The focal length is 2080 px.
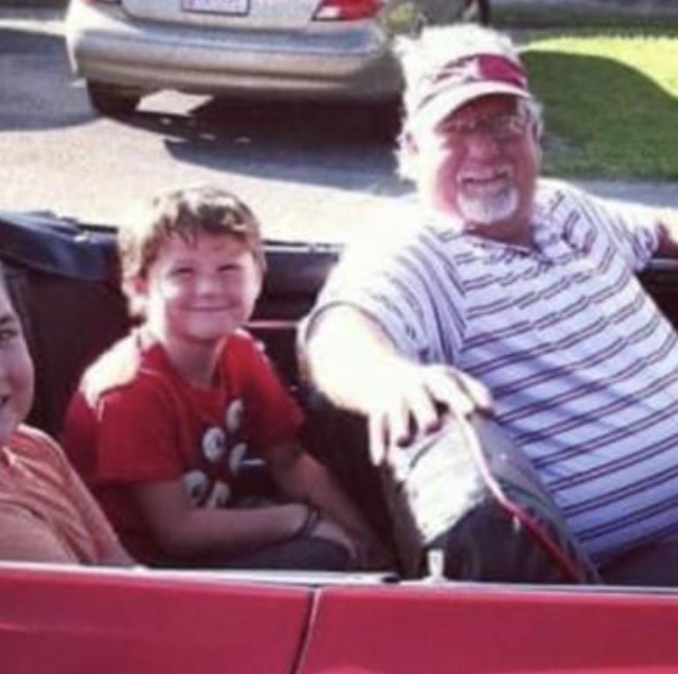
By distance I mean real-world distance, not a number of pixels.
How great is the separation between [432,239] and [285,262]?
1.83 ft

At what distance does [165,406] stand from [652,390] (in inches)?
29.9

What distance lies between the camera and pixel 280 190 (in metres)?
8.92

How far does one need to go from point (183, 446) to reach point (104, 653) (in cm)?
96

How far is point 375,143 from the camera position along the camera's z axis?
10.2 meters

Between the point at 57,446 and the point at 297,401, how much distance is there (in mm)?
738

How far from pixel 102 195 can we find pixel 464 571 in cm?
664

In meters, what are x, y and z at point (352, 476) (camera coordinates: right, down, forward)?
(0.02, 0.21, 3.17)

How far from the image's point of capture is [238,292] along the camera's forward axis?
10.0 feet

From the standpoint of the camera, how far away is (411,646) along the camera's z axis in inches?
81.8

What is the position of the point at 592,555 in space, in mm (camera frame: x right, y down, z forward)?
(370, 319, 3028)

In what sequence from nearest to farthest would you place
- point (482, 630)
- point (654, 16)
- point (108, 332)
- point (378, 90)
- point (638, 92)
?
point (482, 630)
point (108, 332)
point (378, 90)
point (638, 92)
point (654, 16)

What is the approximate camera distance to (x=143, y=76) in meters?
9.74

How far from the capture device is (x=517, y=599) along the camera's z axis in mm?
2126

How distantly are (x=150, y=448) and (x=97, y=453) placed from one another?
0.07 meters

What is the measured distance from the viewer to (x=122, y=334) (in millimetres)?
3524

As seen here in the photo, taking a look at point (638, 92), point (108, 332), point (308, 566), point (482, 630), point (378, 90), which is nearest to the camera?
point (482, 630)

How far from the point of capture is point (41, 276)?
3449 mm

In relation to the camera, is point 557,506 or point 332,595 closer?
point 332,595

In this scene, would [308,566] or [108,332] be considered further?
[108,332]

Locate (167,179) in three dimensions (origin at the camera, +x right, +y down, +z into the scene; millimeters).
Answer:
(-746, -684, 9118)

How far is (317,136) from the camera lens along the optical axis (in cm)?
998

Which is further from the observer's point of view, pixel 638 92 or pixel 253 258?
pixel 638 92
